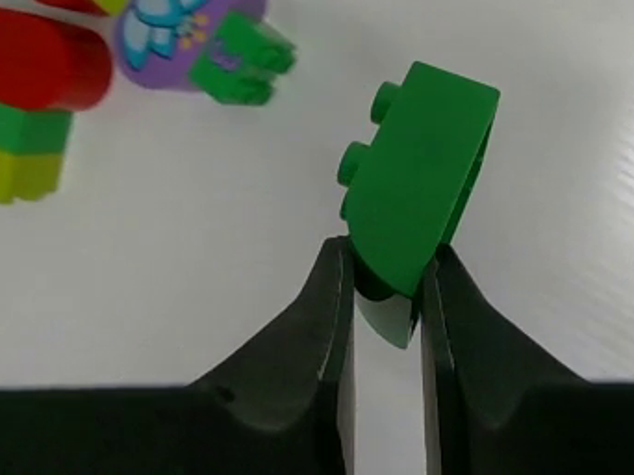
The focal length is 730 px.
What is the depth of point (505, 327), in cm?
9.7
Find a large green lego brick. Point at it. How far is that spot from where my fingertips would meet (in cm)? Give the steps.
Where the fingertips would meet: at (391, 256), depth ≈ 14.9 cm
Large green lego brick: at (410, 179), depth ≈ 12.9 cm
Ahead = object depth - fingertip depth = 12.9 - 14.9 = -2.0 cm
Right of the fingertips ≈ 0.4 cm
Down from the fingertips ≈ -1.6 cm
Total distance = √(ahead² + right² + down²) = √((-2.0)² + 0.4² + (-1.6)²) = 2.6 cm
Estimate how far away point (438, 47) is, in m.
0.291
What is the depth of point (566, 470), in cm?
4.1
